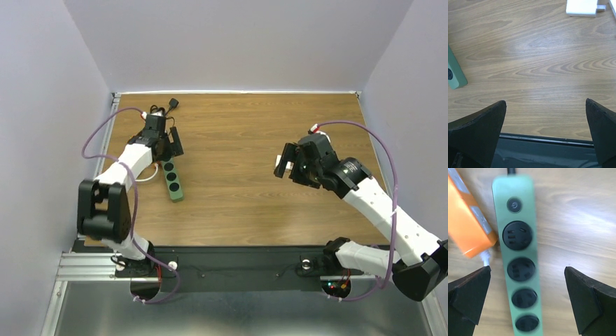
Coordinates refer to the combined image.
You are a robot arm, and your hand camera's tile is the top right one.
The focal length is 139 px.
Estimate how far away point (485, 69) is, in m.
0.400
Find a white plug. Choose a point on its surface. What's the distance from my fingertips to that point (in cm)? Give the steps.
Where the fingertips would meet: pixel (545, 103), depth ≈ 14.9 cm
White plug: pixel (581, 7), depth ≈ 25.4 cm
Forward = object depth − fingertip depth = 25.4 − 14.9 = 10.5 cm
Right of the fingertips ≈ 6.4 cm
Down from the fingertips ≈ -16.2 cm
Total distance = √(forward² + right² + down²) = √(10.5² + 6.4² + (-16.2)²) = 20.3 cm
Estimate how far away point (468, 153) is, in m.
0.082
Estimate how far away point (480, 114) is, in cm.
10.1
